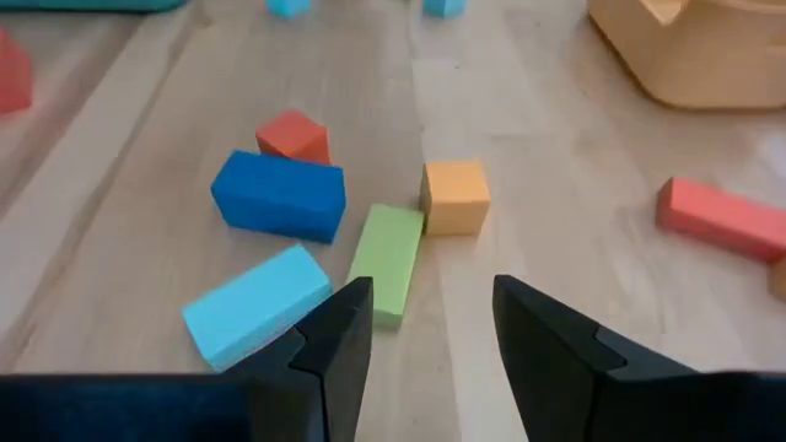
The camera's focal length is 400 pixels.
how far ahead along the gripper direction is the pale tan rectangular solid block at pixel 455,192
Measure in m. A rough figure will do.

Estimated 0.10 meters.

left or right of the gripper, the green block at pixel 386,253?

Left!

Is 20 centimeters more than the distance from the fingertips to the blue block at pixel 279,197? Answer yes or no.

yes

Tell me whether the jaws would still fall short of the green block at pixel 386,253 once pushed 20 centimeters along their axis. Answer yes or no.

no

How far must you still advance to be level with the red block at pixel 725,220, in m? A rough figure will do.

About 0.11 meters along the axis.

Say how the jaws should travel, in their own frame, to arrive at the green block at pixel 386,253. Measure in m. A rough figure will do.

It's 0.01 meters to the left, 0.03 meters down and 0.08 meters forward.

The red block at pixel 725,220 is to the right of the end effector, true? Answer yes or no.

yes

